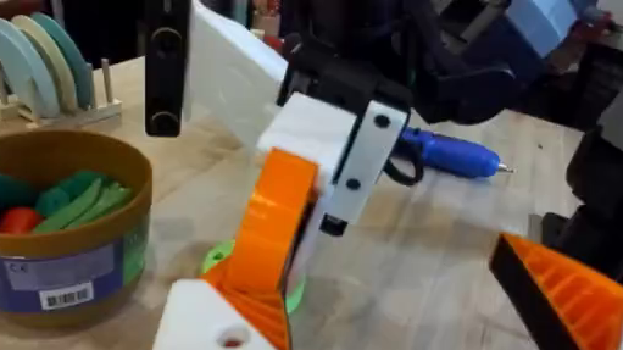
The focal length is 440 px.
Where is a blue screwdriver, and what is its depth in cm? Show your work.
Pixel: (457, 156)
Endpoints: (452, 174), (460, 140)
Size in the image = √((460 - 452)² + (174 - 140)²) = 35 px
Real size ≈ 4.6 cm
Distance from the camera = focal length × real size / size in the image = 440 × 4.6 / 35 = 57.8 cm
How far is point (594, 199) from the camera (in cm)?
40.0
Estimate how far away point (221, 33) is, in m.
0.26
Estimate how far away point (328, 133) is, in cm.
18.4
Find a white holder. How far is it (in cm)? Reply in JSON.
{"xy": [14, 110], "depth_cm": 55.8}
